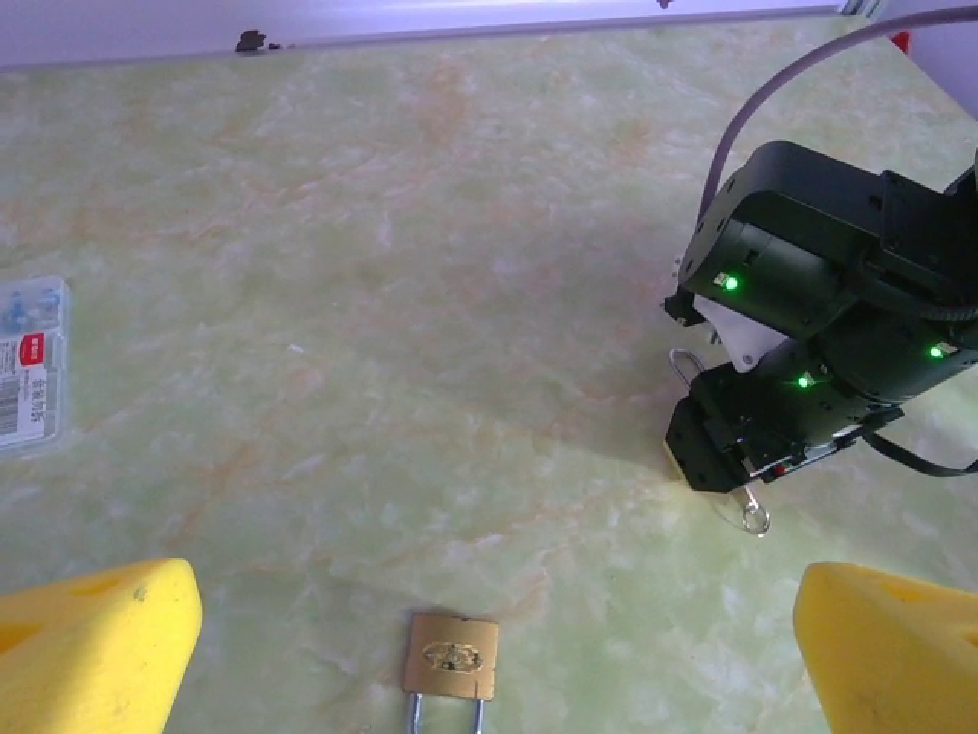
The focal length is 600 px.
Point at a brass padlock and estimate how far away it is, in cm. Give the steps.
Position in the image: (453, 650)
Edge pixels: (406, 672), (494, 681)
Apparent size = √((494 − 406)² + (681 − 672)²) = 88 px
True size ≈ 4.7 cm
Depth = focal length × true size / apparent size = 600 × 4.7 / 88 = 32.0 cm
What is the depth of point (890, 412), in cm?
28.4
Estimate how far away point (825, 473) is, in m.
0.424
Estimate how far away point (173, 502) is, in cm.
35.5
